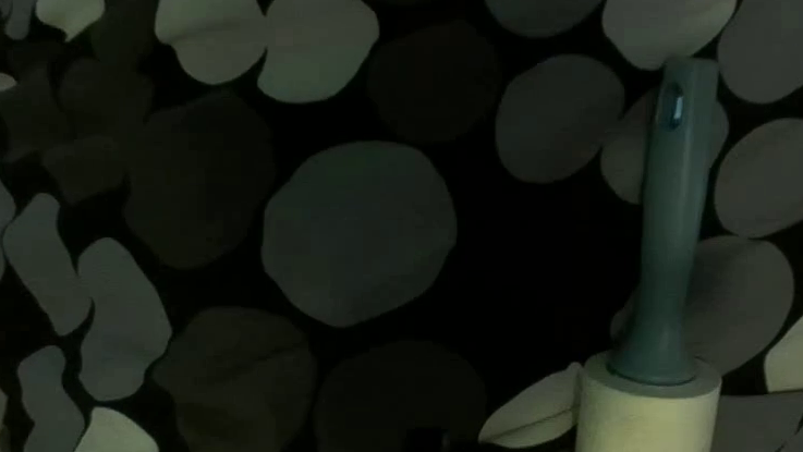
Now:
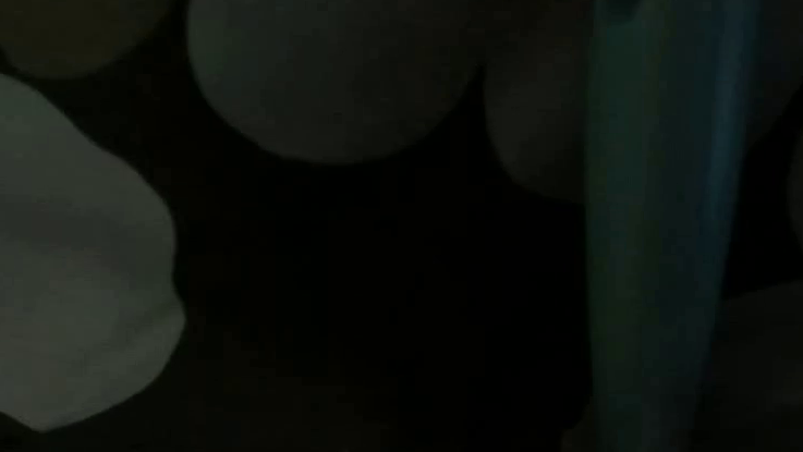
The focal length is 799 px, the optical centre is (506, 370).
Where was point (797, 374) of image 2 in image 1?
[718, 277]
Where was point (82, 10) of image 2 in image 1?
[441, 118]
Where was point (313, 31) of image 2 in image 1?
[541, 130]
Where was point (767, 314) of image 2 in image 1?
[706, 250]
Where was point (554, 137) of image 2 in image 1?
[627, 174]
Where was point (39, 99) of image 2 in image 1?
[406, 154]
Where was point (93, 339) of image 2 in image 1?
[395, 271]
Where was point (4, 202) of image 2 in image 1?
[369, 201]
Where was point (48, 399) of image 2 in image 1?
[357, 307]
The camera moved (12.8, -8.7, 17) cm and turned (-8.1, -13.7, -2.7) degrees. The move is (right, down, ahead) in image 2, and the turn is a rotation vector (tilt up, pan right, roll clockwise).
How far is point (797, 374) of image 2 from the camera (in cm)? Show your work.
In image 1: (718, 277)
Lens distortion: small
Without the rotation = (718, 277) rotated by (8.1, 13.7, 2.7) degrees = (959, 160)
Parallax in y = 160 − 374 = -214 px
Pixels from centre = 160 − 370 = -210 px
Depth = (focal length × move down − pixels from centre × move ahead) / parallax = (799 × (-8.7) − (-210) × 17) / (-214) = (-6951.3 − (-3570)) / (-214) = -3381.3 / (-214) = 15.8 cm
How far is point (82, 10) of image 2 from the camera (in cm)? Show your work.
In image 1: (441, 118)
Lens distortion: small
Without the rotation = (441, 118) rotated by (8.1, 13.7, 2.7) degrees = (651, -15)
Parallax in x = 651 − 82 = 569 px
Pixels from centre = 651 − 506 = 145 px
Depth = (focal length × move right − pixels from centre × move ahead) / parallax = (799 × 12.8 − 145 × 17) / 569 = (10227.2 − 2465) / 569 = 7762.2 / 569 = 13.6 cm
